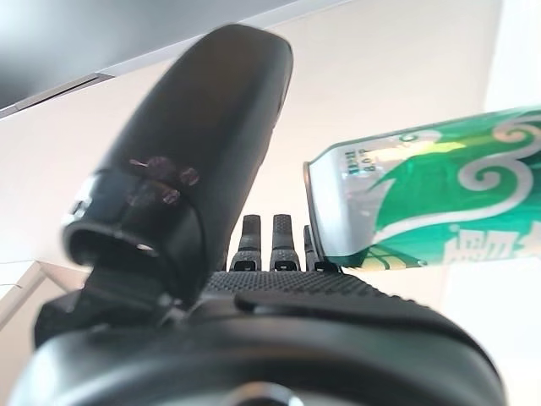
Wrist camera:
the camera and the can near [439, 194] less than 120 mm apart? yep
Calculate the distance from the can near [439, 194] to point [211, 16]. roughly 251 mm
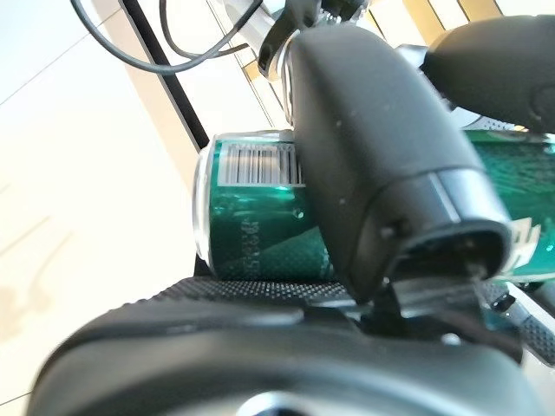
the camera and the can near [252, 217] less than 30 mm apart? nope
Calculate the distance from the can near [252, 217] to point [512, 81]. roughly 107 mm
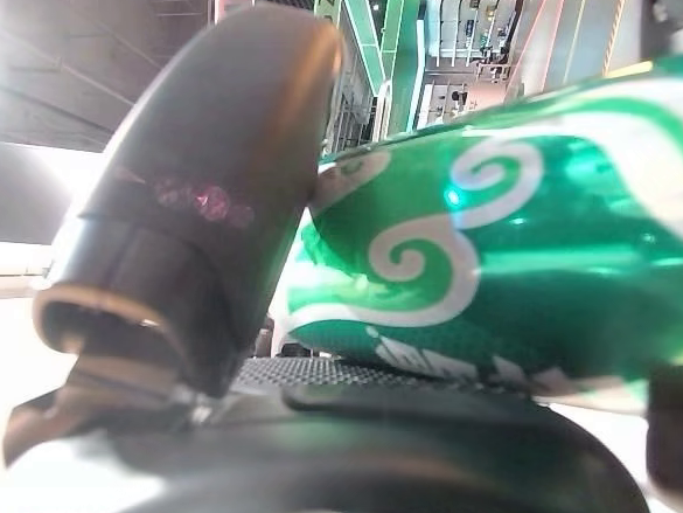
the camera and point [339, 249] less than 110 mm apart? yep
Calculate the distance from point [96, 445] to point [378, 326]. roughly 46 mm
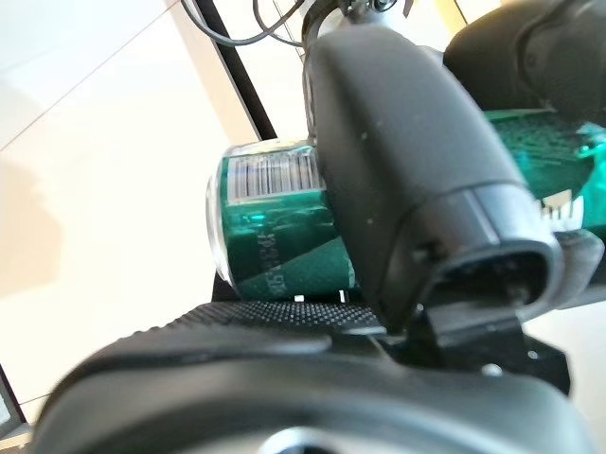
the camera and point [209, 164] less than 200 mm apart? nope
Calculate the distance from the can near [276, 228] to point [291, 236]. roughly 5 mm
